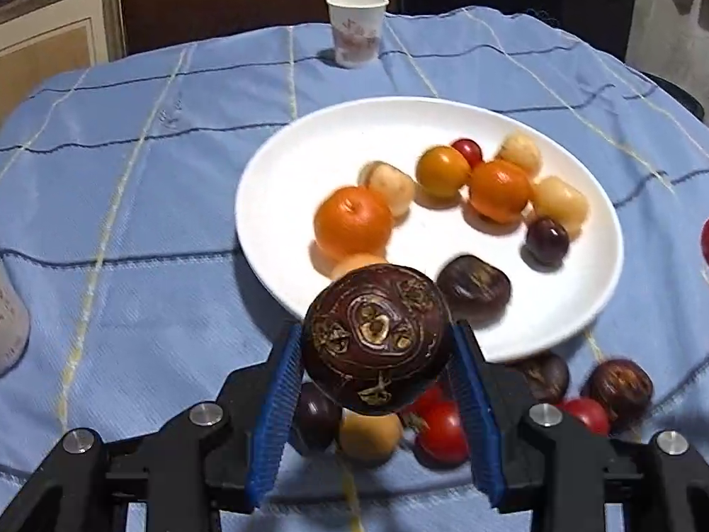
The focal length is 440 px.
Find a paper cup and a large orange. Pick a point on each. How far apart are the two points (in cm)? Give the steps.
Paper cup: at (354, 12), depth ≈ 45.8 cm
Large orange: at (354, 220), depth ≈ 24.3 cm
Offset in the image plane ≈ 24.2 cm
Depth offset = 45.8 - 24.3 = 21.5 cm
Distance = sqrt(offset in the image plane^2 + depth offset^2) = sqrt(24.2^2 + 21.5^2) = 32.4 cm
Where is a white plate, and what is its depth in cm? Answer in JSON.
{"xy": [319, 153], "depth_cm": 33.4}
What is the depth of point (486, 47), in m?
0.57
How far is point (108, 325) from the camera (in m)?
0.23
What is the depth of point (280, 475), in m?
0.18
